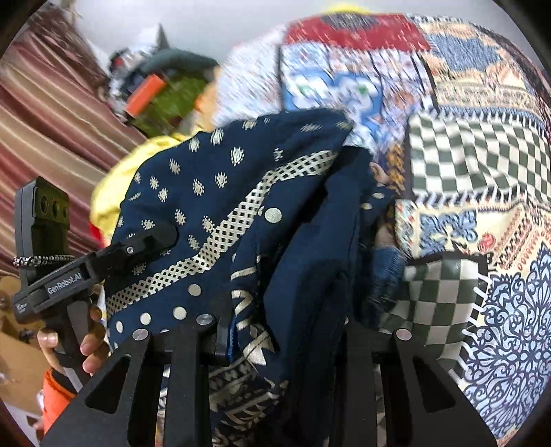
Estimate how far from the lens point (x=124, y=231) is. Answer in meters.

About 0.147 m.

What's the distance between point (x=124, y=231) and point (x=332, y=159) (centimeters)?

Just about 16.6 cm.

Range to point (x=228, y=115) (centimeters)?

It's roughly 26.9 cm from the lens.

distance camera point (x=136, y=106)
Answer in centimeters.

Depth: 89.8 cm.

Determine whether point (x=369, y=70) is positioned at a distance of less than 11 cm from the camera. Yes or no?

no

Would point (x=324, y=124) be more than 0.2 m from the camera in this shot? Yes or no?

no

